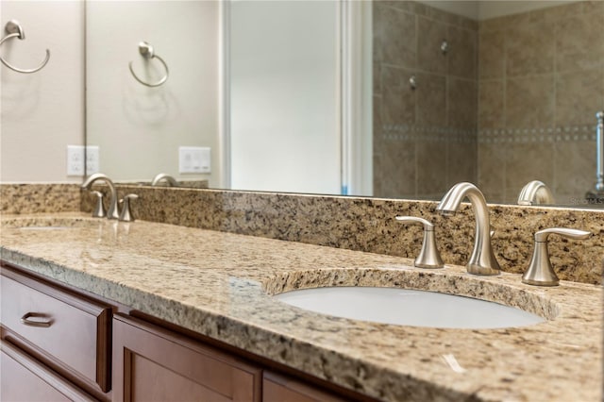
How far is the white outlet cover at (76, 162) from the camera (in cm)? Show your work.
Edges: (75, 145), (75, 176)
Real span ≈ 11.9 cm
Span in the image = 176 - 145 = 31 px
Focal length ≈ 600 px
Depth = focal length * real span / span in the image = 600 * 11.9 / 31 = 230.3 cm
